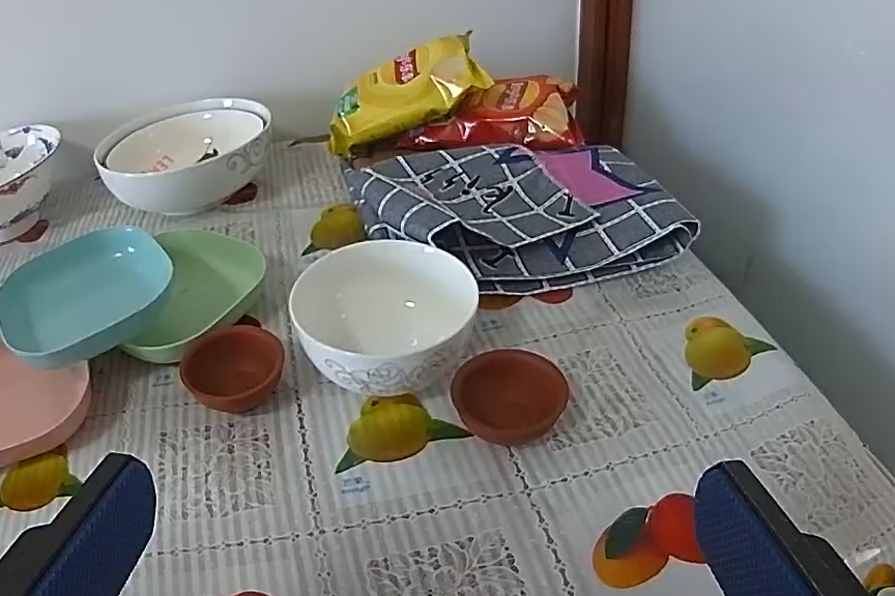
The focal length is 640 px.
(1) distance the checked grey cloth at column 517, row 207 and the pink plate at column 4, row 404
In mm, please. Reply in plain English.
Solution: Taking depth into account, the checked grey cloth at column 517, row 207 and the pink plate at column 4, row 404 are 456 millimetres apart.
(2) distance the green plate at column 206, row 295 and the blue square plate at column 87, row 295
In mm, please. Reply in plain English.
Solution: Taking depth into account, the green plate at column 206, row 295 and the blue square plate at column 87, row 295 are 101 millimetres apart.
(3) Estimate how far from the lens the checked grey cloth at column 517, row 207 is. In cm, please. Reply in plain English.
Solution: Along the camera's viewing axis, the checked grey cloth at column 517, row 207 is 55.6 centimetres out.
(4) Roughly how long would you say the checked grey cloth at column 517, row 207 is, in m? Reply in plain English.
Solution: The object referred to as the checked grey cloth at column 517, row 207 is roughly 0.284 metres long.
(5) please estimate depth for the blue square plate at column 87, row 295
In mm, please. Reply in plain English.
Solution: The camera is separated from the blue square plate at column 87, row 295 by 454 millimetres.
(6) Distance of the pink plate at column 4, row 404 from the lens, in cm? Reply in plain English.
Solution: The pink plate at column 4, row 404 sits 40.2 centimetres from the camera.
